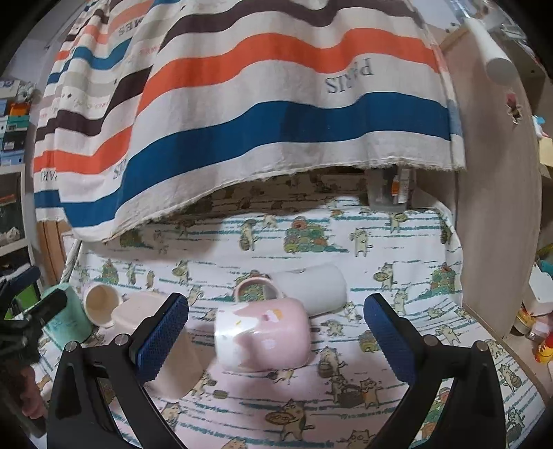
(1) How far off is the cream cup at x=177, y=366 from the striped cloth at x=263, y=104? Use cm. Tell me briefly.
Solution: Just about 33.9 cm.
(2) Can you measure the frosted white cup at x=315, y=288 to point x=97, y=198? Use cm. Tell me briefly.
Solution: Straight line: 50.5 cm.
(3) Where along the depth axis is the frosted white cup at x=315, y=288, counting from the camera? Use cm. Tell me briefly.
Solution: Somewhere near 28.8 cm.
(4) Seen from the camera, which is farther off, point x=97, y=198 or the striped cloth at x=263, y=104? Answer in a sentence.
Solution: The more distant is point x=97, y=198.
(5) How far back from the lens is point x=339, y=304? Use cm. Tell me briefly.
Solution: Approximately 30.7 cm.
(6) Depth-wise, how much farther is point x=129, y=214 than point x=223, y=410? Use cm. Tell me briefly.
Solution: Approximately 14.2 cm.
(7) Find the distance between the cream cup at x=177, y=366 and the camera. Use cm. Tell me briefly.
Solution: 16.4 cm from the camera.
(8) Estimate the camera's range to point x=208, y=391. Use cm. Answer in a sentence.
Solution: The depth is 17.4 cm.
